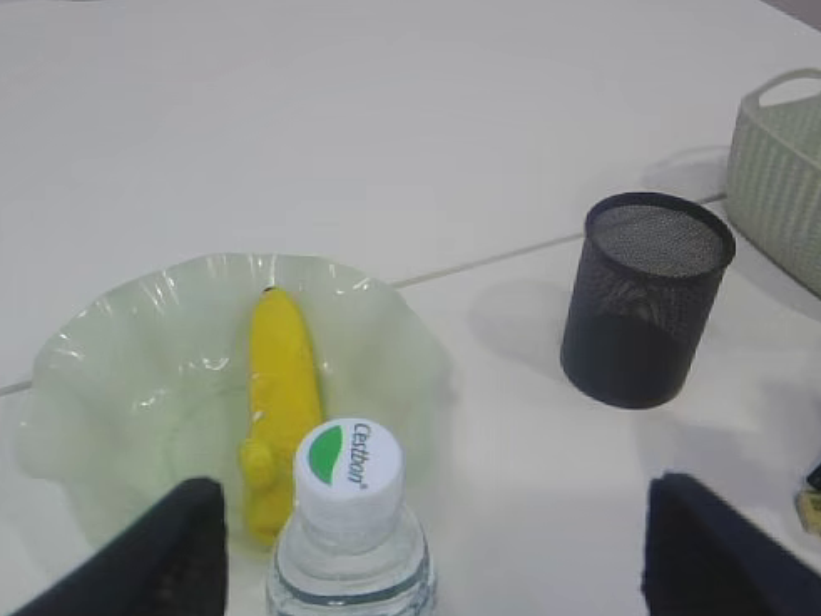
If pixel size alone were used to judge real size, would that method overestimate or underestimate the banana relative to the white cap seen at (350, 461)?
=> Underestimate.
If the banana were moved to the opposite side of the gripper, would it then be to the left of the gripper from the camera's view?
=> No.
Hooking the banana and towing it leftward across the picture would take it which way, away from the centre or toward the centre?
=> Away from the centre.
